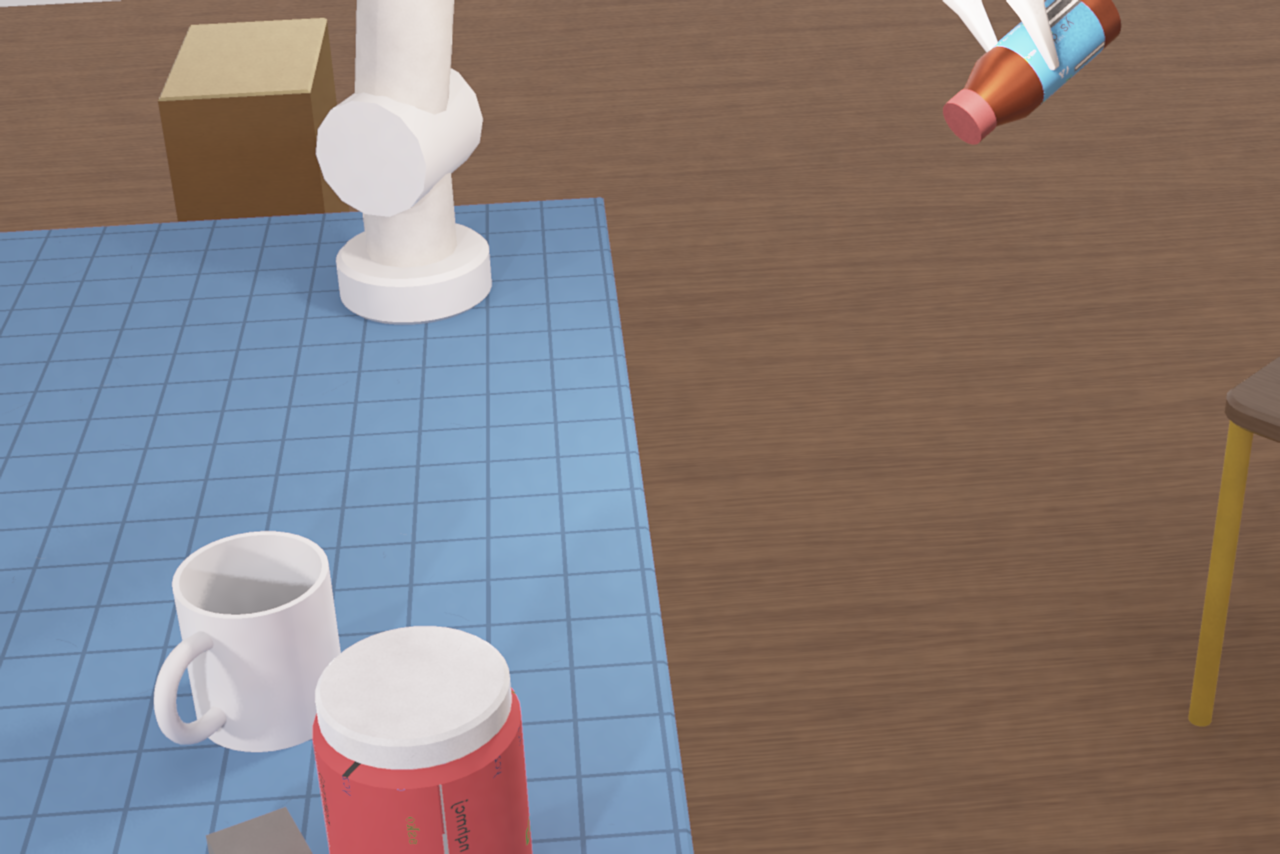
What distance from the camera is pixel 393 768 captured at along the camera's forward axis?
0.735 m

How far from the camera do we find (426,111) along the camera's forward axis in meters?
1.272

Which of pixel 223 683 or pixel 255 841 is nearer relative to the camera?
pixel 255 841

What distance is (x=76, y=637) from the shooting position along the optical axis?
1015 millimetres

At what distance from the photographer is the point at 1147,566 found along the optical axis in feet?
8.832

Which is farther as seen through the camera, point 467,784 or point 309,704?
point 309,704

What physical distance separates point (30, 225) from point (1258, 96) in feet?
8.786

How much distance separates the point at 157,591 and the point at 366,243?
0.374 metres

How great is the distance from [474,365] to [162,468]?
219mm

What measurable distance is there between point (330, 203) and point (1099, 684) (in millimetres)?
1370

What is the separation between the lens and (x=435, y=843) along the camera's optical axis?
75.0 cm

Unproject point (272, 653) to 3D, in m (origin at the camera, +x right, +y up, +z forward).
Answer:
(-0.174, -0.107, 0.901)

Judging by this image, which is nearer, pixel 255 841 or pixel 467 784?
pixel 467 784

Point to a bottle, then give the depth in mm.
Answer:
(1026,70), 1104 mm

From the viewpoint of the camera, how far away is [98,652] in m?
1.003

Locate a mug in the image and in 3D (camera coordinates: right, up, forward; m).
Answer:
(254,652), at (-0.182, -0.106, 0.898)

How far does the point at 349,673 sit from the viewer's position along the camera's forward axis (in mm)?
767

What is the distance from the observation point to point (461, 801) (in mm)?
745

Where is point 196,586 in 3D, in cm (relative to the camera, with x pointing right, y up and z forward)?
(-21.9, -7.9, 94.0)
